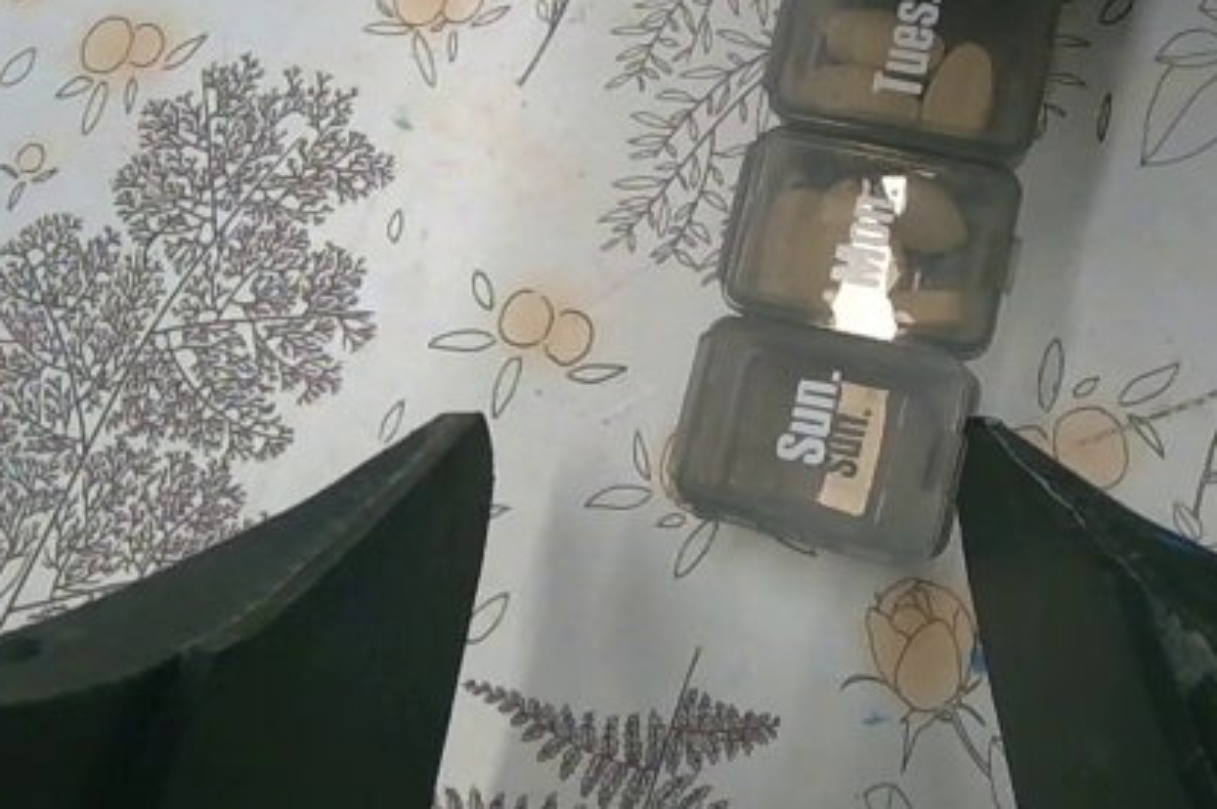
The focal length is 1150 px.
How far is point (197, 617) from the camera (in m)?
0.082
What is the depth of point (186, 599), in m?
0.086
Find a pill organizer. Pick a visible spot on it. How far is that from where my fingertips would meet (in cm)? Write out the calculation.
Where the fingertips would meet: at (723, 446), depth ≈ 14.9 cm
Pill organizer: at (869, 235), depth ≈ 16.1 cm
Ahead = object depth − fingertip depth = 16.1 − 14.9 = 1.2 cm
Right of the fingertips ≈ 2.0 cm
Down from the fingertips ≈ -2.8 cm
Straight-line distance = √(ahead² + right² + down²) = √(1.2² + 2.0² + (-2.8)²) = 3.6 cm
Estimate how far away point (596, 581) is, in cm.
18.0
